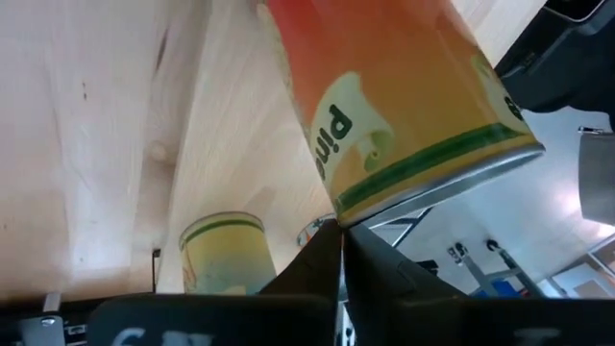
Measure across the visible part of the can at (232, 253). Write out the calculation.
Physical size ~ 6.1 cm
Endpoints: (182, 259), (268, 250)
Apparent size = sqrt((268 - 182)**2 + (259 - 250)**2) = 86 px
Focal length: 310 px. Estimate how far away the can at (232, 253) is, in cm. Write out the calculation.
Depth = focal length * physical size / apparent size = 310 * 6.1 / 86 = 22.0 cm
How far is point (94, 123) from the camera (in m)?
0.20
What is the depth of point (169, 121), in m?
0.22
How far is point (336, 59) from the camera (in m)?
0.09
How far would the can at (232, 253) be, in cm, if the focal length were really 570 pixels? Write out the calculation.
Depth = focal length * physical size / apparent size = 570 * 6.1 / 86 = 40.4 cm
